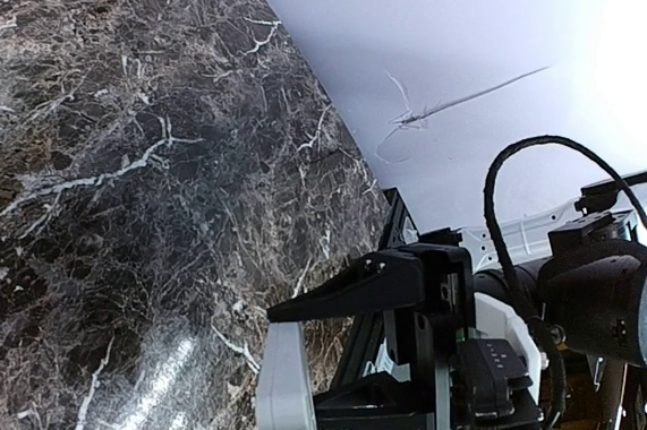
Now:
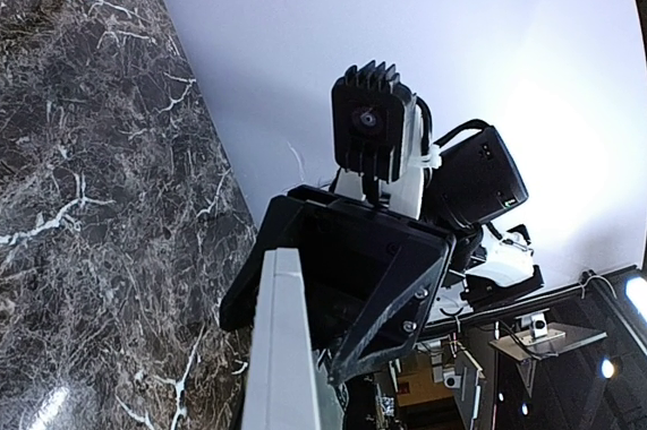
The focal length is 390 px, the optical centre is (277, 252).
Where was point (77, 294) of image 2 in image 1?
[169, 227]
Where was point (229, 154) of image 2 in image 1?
[328, 90]
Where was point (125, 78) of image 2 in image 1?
[202, 27]
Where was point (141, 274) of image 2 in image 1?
[238, 207]
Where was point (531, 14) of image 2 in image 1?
out of view
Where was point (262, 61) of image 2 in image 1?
out of view
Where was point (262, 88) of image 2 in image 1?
[350, 21]
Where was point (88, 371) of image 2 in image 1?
[182, 301]
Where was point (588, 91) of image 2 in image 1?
out of view
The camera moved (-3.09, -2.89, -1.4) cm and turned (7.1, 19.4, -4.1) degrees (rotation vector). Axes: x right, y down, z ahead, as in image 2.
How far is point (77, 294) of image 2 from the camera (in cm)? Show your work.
In image 1: (169, 227)
Lens distortion: too large to triangulate
Estimated depth ≈ 29.2 cm
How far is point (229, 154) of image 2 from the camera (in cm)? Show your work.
In image 1: (328, 90)
Lens distortion: too large to triangulate
Estimated depth ≈ 74.4 cm
